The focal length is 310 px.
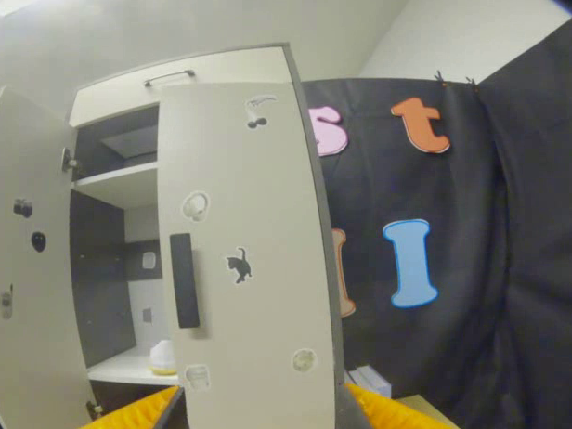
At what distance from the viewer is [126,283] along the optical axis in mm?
720

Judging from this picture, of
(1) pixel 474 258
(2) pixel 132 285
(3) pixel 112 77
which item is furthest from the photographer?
(1) pixel 474 258

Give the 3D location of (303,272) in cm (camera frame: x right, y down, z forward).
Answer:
(2.8, 10.4, 46.1)

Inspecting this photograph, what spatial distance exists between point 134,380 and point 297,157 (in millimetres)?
551

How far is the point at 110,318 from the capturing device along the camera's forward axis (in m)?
0.585

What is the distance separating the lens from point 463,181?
0.947 meters

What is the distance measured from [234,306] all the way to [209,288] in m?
0.051

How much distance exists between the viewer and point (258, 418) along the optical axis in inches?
14.66

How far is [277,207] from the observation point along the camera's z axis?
48.4 cm

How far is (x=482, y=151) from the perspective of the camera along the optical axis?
949 millimetres

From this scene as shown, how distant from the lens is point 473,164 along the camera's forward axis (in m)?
0.948

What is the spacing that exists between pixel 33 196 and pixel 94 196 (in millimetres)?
232

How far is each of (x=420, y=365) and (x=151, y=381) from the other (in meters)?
0.884

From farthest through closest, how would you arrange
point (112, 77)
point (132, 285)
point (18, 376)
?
point (132, 285) → point (112, 77) → point (18, 376)

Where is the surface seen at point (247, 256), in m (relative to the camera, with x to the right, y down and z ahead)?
(-0.060, 0.074, 0.456)

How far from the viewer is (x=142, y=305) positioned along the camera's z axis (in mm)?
719

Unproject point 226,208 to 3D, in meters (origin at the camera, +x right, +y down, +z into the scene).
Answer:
(-0.095, -0.012, 0.469)

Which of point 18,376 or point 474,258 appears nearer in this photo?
point 18,376

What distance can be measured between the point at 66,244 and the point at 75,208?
107 mm

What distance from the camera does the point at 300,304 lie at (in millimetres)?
446

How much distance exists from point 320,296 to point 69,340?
0.483 meters

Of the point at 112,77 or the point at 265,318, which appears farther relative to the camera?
the point at 112,77

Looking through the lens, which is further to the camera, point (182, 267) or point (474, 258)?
point (474, 258)
